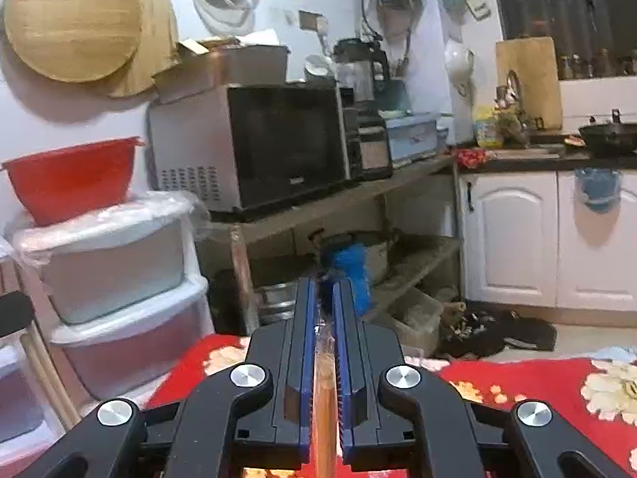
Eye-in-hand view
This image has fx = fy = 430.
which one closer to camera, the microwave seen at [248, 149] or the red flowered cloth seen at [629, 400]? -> red flowered cloth
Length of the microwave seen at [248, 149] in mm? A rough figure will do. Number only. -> 507
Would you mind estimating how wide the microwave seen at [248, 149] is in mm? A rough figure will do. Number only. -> 268
